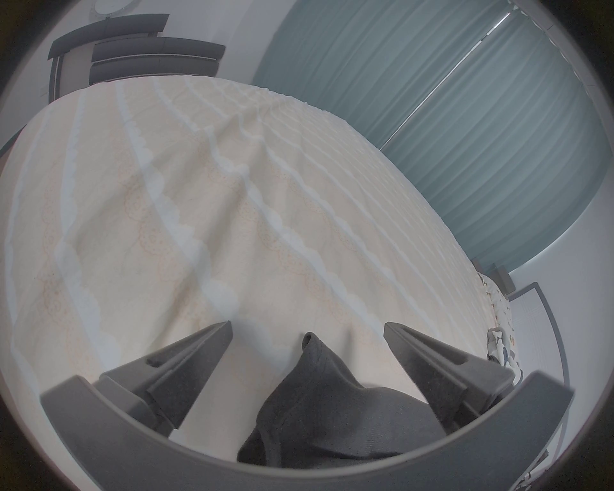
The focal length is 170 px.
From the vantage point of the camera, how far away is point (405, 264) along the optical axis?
24.1 cm

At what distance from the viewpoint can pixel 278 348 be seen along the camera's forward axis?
9.2 centimetres

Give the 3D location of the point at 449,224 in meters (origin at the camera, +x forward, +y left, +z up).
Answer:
(1.187, -1.277, 0.186)

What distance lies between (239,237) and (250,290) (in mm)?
40

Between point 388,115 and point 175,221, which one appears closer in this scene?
point 175,221

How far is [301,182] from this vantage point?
0.20 m

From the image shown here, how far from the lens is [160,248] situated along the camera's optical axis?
8.4 cm

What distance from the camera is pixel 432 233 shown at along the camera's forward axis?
18.89 inches

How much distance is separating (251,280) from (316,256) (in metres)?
0.07

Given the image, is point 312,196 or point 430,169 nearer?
point 312,196

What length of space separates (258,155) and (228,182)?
0.07m

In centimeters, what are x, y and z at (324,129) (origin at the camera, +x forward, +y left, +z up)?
(45.6, -5.8, 36.3)

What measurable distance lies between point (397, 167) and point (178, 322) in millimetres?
1600

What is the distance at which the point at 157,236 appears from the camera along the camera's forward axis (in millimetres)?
86

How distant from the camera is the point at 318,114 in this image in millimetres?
588

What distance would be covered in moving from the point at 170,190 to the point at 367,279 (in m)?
0.20

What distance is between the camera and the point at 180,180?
11.2 centimetres

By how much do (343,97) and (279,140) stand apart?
146.8 cm

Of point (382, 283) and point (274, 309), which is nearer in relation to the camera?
point (274, 309)

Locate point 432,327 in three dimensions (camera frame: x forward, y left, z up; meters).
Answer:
(0.195, -0.188, -0.123)

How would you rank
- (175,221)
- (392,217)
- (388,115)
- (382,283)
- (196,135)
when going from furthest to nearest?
(388,115) > (392,217) > (382,283) > (196,135) > (175,221)

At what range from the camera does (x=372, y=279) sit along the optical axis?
17.8 centimetres

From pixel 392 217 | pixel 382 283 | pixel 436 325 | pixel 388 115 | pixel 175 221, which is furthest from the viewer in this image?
pixel 388 115
